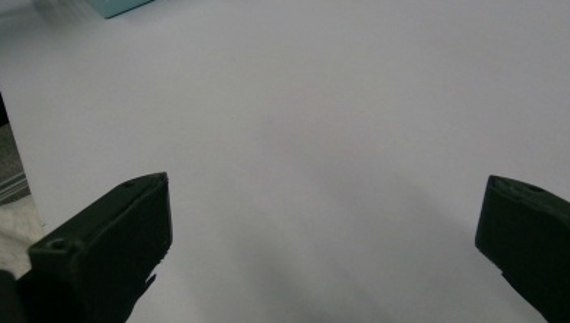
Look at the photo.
(1) I want to know how far point (x=186, y=143) is from the camera.
Solution: 0.218 metres
(2) What distance separates point (x=397, y=123) from the camera?
Solution: 0.201 metres
(3) How far off is point (x=331, y=300) from point (x=554, y=149)?
Solution: 0.152 metres
(4) which one closer to camera, point (x=554, y=149) or point (x=413, y=18)?
Solution: point (x=554, y=149)
(5) If you measured from the camera, would point (x=144, y=80) or point (x=331, y=300) be closer?
Solution: point (x=331, y=300)
(6) what is distance of point (x=445, y=123) to the camera
Solution: 0.195 metres
(7) I'm wondering how far point (x=397, y=123) is from point (x=413, y=18).
Solution: 0.130 metres
